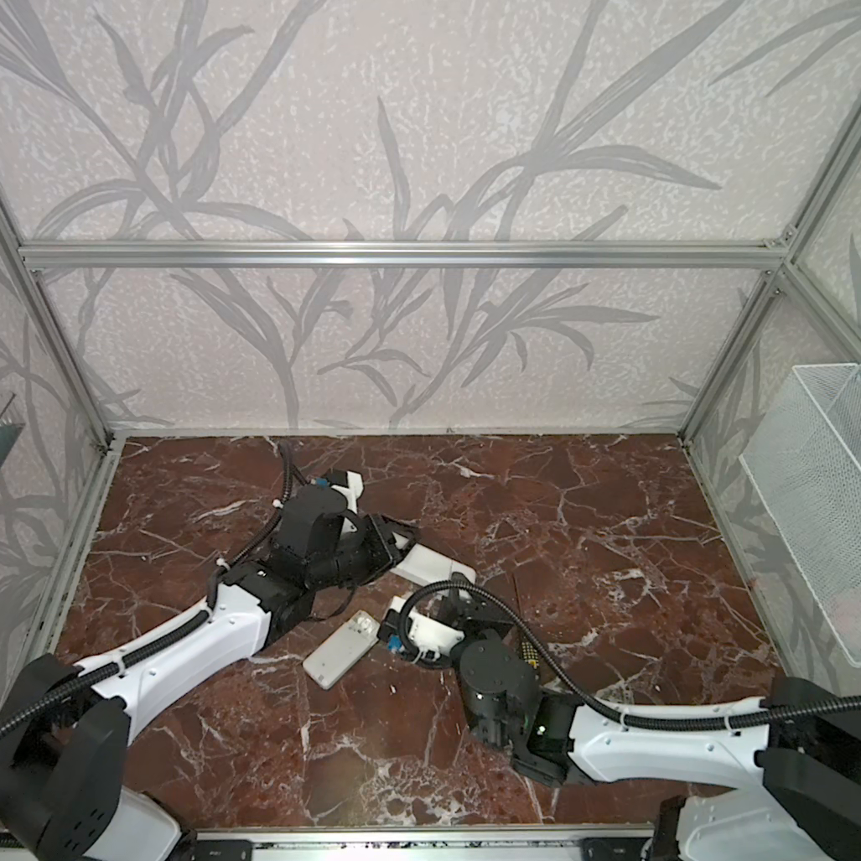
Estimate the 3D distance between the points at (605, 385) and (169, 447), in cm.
87.6
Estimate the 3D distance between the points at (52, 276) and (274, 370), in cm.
39.8
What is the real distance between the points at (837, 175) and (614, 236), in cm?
29.5
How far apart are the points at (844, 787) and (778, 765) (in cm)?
4.2
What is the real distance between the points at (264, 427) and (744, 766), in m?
1.017
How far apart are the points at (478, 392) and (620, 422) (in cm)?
32.4
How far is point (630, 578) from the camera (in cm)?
103.6
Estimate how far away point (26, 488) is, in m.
1.039
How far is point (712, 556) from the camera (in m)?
1.070
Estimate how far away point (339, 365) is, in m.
1.170
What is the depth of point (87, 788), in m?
0.432
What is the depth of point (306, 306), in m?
1.072
